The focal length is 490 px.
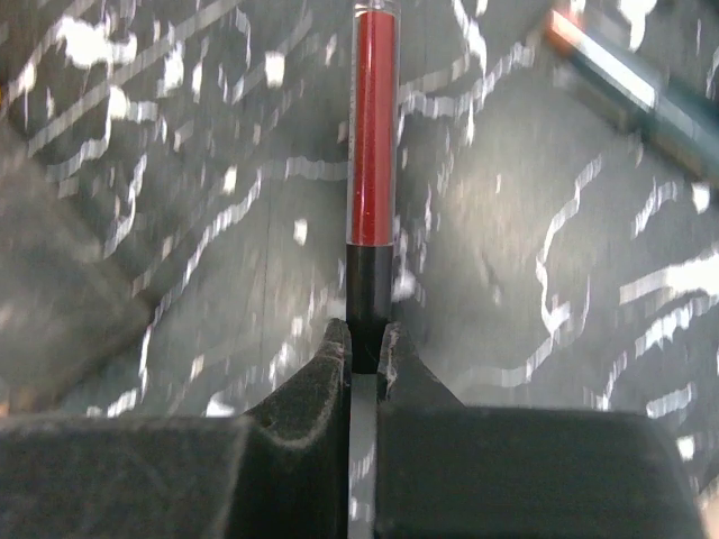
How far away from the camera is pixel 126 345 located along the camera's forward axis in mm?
172

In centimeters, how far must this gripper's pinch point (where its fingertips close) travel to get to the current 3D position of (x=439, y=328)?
2.6

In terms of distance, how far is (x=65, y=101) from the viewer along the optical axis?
15.4 centimetres

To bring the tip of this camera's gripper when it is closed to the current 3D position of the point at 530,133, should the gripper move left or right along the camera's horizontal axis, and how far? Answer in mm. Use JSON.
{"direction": "right", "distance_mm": 48}

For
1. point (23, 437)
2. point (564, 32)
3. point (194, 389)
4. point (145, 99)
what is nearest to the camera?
point (23, 437)

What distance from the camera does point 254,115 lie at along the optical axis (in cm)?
15.0

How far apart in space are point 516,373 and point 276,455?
0.13 metres

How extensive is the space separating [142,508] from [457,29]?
143 mm

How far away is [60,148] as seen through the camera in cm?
15.7

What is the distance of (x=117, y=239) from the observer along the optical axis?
0.534 ft

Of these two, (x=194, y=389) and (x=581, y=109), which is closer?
(x=581, y=109)

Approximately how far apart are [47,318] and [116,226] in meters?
0.04

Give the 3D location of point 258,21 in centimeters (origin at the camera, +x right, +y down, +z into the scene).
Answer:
(-2.9, -7.1, 14.3)

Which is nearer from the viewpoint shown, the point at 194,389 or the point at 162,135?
the point at 162,135

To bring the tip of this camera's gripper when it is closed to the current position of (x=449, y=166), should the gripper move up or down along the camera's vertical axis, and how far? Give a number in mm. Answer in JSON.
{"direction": "up", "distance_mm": 51}

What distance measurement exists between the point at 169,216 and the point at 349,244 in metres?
0.06

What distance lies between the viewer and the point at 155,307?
0.550ft

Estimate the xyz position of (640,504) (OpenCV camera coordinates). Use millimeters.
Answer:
(17, 14, 28)

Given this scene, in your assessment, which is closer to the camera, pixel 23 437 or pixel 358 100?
pixel 23 437

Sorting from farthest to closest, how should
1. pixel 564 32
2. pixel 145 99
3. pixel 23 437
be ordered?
pixel 145 99
pixel 564 32
pixel 23 437

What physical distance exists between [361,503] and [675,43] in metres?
0.15

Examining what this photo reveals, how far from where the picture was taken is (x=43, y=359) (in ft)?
0.58

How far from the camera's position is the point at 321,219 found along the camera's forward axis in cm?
15.5

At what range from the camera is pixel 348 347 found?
120 mm

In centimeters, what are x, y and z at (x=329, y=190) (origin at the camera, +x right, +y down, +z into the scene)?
(-0.9, -2.5, 15.3)

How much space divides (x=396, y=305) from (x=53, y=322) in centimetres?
11.6

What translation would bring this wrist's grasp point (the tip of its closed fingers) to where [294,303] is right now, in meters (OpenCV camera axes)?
(-0.025, -0.008, 0.014)
